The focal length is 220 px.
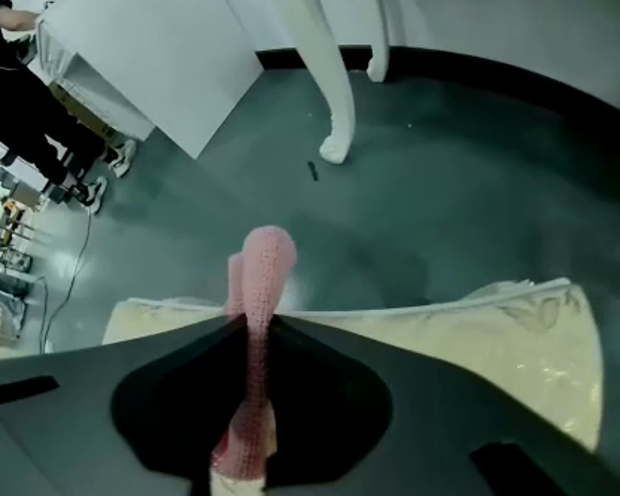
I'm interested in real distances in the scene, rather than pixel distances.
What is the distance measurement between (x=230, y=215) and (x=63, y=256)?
1457mm

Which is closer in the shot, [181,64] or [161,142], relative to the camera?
[181,64]

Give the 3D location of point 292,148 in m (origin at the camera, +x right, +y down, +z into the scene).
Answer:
(-0.049, -0.325, 0.684)

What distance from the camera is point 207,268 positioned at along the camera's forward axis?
2.144 ft

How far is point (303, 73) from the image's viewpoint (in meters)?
0.776

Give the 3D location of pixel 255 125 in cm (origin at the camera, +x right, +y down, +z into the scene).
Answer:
(-19.9, -47.0, 76.2)

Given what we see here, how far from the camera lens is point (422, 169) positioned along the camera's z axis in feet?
1.816

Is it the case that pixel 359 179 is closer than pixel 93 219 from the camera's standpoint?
Yes

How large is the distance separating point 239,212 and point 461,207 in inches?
24.16

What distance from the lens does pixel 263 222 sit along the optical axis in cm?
64.2

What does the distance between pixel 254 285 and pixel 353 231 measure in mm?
483

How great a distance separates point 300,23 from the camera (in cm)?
24.5

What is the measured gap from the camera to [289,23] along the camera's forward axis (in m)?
0.249

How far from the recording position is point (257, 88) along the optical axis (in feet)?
2.732

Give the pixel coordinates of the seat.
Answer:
(476, 334)

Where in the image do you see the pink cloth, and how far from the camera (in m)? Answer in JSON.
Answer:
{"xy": [255, 313], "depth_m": 0.104}

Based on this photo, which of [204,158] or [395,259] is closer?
[395,259]

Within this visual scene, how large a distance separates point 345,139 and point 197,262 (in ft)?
1.902

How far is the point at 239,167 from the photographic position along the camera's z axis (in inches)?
28.64
